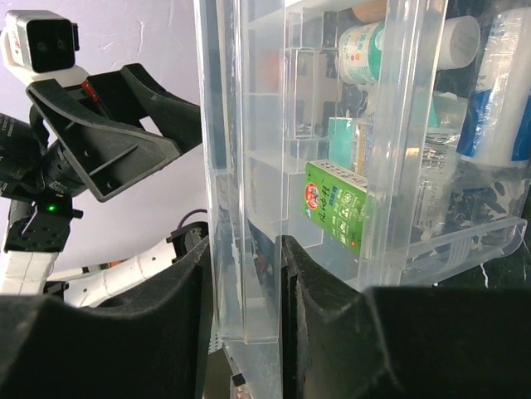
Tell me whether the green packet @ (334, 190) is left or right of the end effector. Easy: right.
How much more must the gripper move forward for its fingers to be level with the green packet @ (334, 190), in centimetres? 2.8 centimetres.
